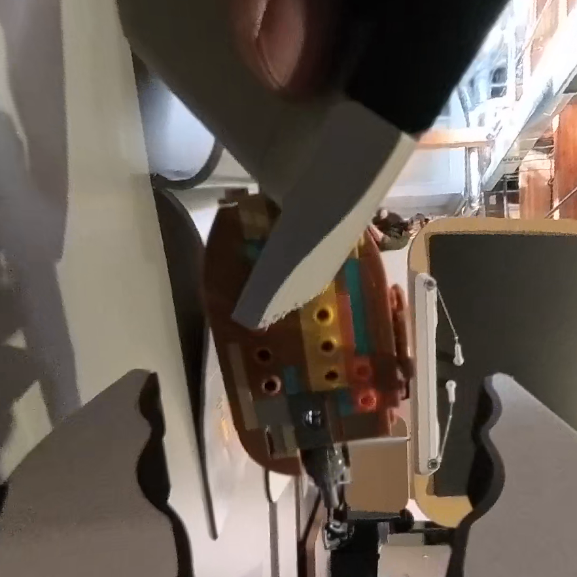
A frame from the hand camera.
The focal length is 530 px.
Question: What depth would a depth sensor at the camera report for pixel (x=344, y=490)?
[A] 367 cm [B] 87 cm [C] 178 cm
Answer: C

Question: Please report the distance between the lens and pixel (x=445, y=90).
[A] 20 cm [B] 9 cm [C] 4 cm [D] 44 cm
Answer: B

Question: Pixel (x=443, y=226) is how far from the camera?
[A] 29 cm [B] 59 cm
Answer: B

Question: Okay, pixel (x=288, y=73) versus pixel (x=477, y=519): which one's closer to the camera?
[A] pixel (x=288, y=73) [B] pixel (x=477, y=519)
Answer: B

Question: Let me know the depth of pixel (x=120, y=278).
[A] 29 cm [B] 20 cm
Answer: B

